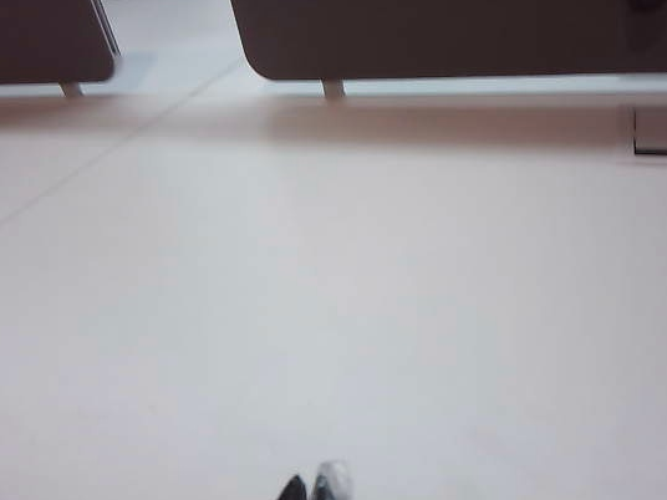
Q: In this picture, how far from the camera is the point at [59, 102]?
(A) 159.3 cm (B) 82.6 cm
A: (B)
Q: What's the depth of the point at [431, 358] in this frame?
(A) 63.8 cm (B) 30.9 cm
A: (B)
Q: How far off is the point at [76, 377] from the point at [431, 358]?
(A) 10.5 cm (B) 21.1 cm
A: (B)
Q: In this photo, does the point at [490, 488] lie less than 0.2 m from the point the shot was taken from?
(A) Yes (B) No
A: (B)
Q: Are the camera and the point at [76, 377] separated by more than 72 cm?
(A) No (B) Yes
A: (A)
